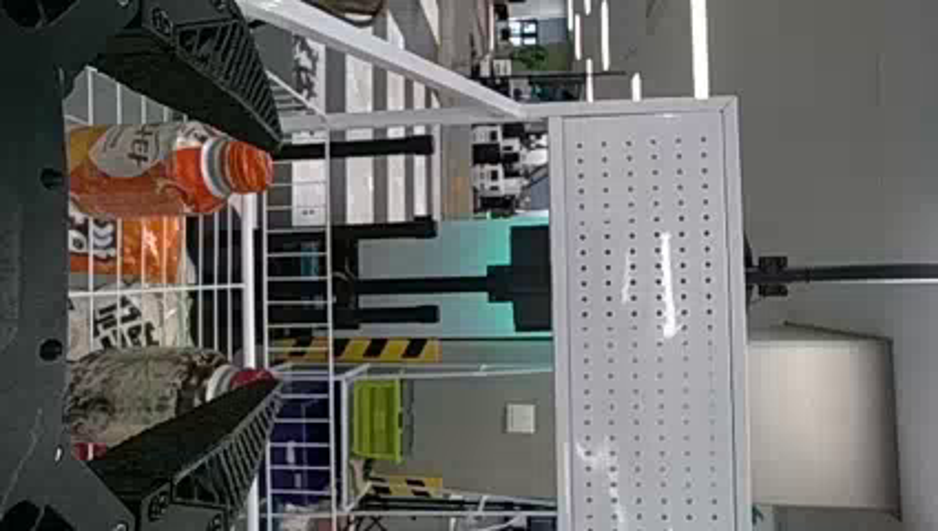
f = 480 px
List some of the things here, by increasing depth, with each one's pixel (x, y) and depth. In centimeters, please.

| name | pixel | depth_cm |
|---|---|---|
| orange juice bottle | [169, 169] | 30.6 |
| white perforated metal panel | [647, 242] | 49.6 |
| orange snack bag | [151, 251] | 50.3 |
| green plastic crate | [377, 403] | 187.4 |

